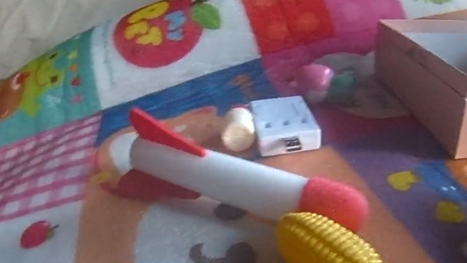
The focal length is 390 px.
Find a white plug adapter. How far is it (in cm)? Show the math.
Pixel: (286, 133)
Endpoints: (255, 130), (316, 120)
Span in the image = sqrt((316 - 255)**2 + (130 - 120)**2) = 62 px
True span ~ 5.1 cm
Depth = focal length * true span / span in the image = 390 * 5.1 / 62 = 32.1 cm
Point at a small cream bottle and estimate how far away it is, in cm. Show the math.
Pixel: (238, 134)
Endpoints: (220, 133), (254, 128)
Span in the image = sqrt((254 - 220)**2 + (133 - 128)**2) = 34 px
True span ~ 2.7 cm
Depth = focal length * true span / span in the image = 390 * 2.7 / 34 = 31.0 cm
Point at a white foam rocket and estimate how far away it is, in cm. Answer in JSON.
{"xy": [225, 173], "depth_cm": 23.7}
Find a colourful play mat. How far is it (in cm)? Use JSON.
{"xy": [45, 209], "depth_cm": 26.2}
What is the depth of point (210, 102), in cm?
40.9
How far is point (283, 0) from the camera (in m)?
0.44
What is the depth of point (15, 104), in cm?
41.6
